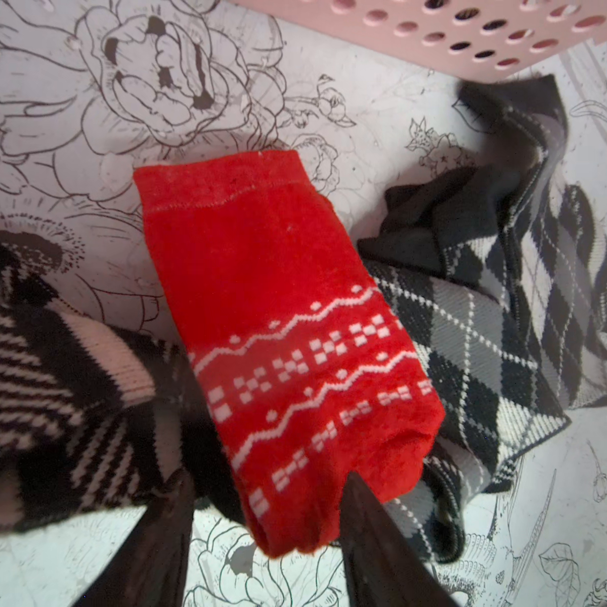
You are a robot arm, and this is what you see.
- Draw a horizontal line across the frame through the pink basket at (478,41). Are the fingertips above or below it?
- below
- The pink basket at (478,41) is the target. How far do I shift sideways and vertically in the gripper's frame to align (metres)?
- right by 0.09 m, then up by 0.11 m
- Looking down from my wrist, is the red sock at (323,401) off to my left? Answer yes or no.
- no
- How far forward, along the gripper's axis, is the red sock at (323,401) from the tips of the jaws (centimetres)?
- 2 cm
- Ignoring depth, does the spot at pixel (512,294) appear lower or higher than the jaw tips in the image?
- higher
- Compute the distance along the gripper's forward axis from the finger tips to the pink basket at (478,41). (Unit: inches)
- 4 in
